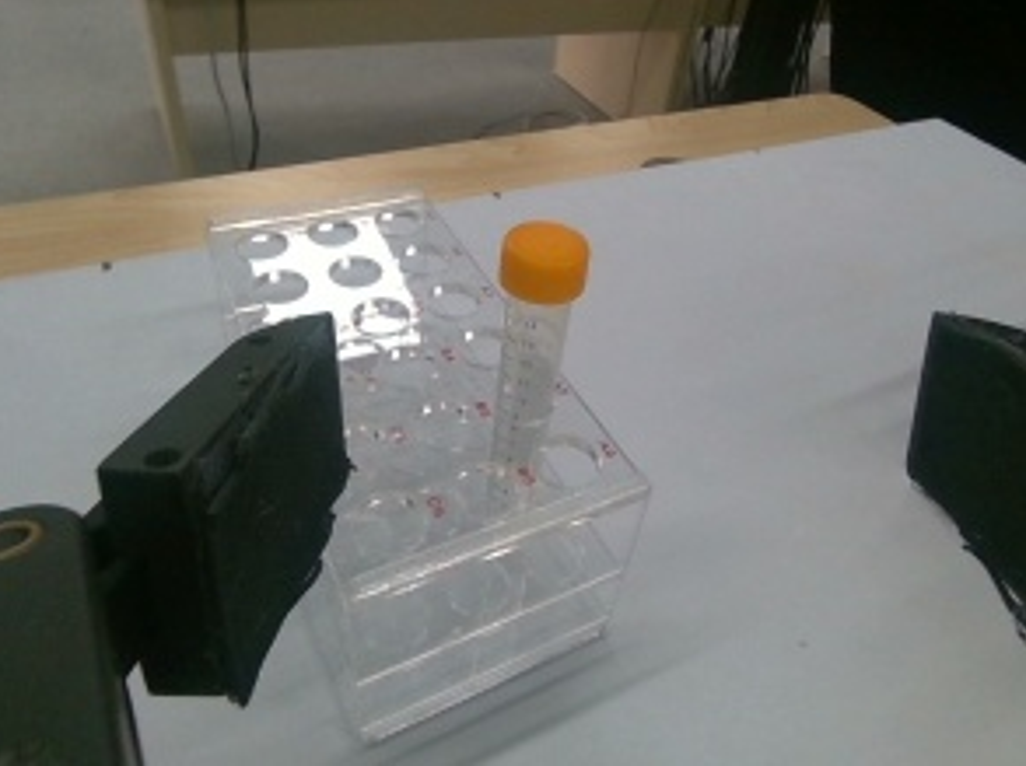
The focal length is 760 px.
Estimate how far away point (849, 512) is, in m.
0.287
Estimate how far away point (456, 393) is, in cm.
21.0
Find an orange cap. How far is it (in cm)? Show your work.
Location: (548, 250)
Edges: (502, 262), (586, 262)
Span in pixels = 586 - 502 = 84 px
Physical span ~ 1.9 cm
Distance from the camera = focal length * physical span / span in pixels = 760 * 1.9 / 84 = 17.2 cm
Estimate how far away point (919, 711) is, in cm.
23.0
